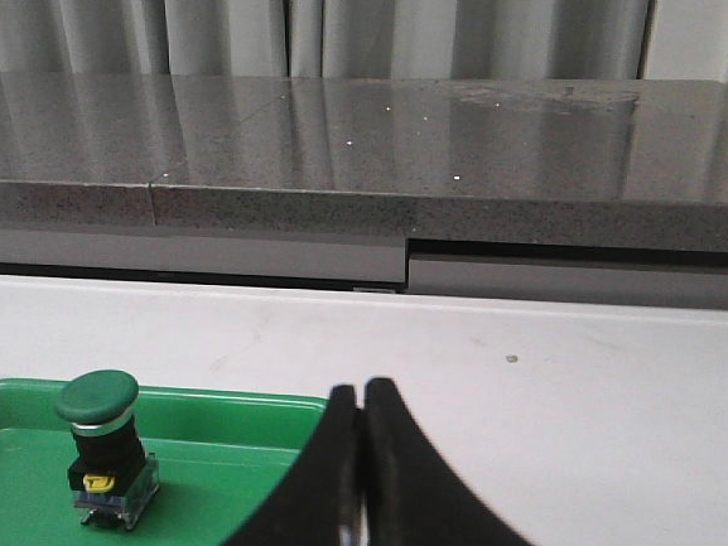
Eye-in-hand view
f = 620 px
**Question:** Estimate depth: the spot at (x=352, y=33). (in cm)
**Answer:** 96.6 centimeters.

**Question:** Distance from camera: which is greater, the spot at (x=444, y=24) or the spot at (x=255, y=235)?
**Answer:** The spot at (x=444, y=24).

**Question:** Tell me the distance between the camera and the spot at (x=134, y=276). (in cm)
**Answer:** 59.7 centimeters.

